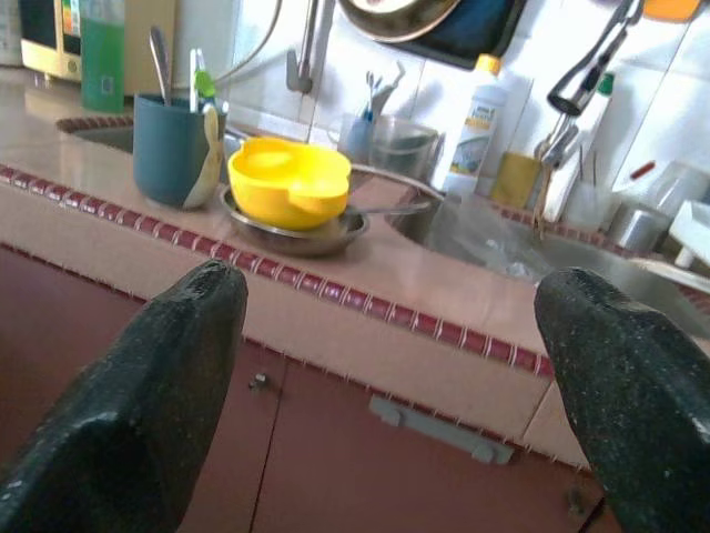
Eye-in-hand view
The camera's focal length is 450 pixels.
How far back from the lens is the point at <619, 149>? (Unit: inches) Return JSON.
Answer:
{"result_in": 30.2}
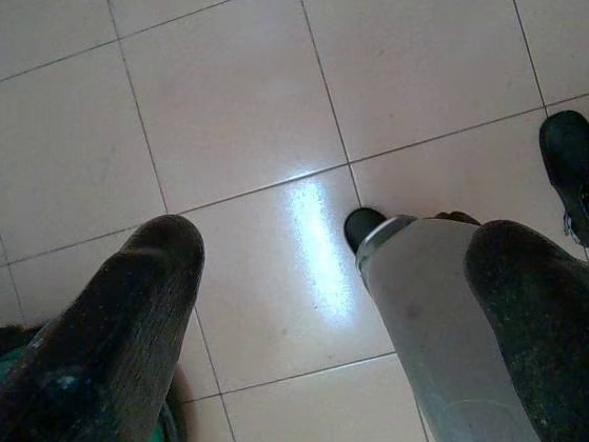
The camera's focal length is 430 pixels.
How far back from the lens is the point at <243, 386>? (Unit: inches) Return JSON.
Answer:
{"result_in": 26.5}
